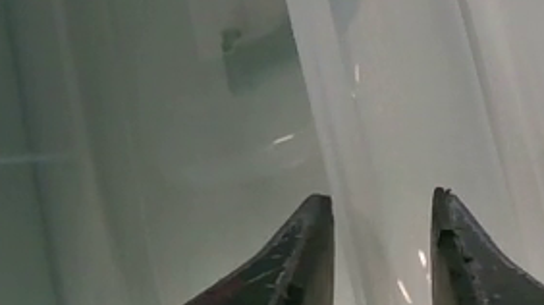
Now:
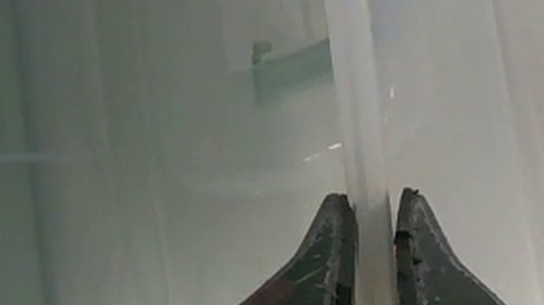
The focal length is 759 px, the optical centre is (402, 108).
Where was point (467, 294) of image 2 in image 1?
on the gripper
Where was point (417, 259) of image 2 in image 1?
on the gripper
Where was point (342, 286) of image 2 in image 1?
on the gripper
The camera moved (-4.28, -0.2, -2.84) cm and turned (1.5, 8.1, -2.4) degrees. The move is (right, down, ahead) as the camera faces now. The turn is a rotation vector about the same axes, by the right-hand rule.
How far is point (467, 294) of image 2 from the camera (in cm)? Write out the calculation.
Match in image 1: it moves with the camera, so can't triangulate
Estimated depth ~ 9.5 cm
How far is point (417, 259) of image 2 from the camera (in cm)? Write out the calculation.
Match in image 1: it moves with the camera, so can't triangulate
Estimated depth ~ 10.8 cm
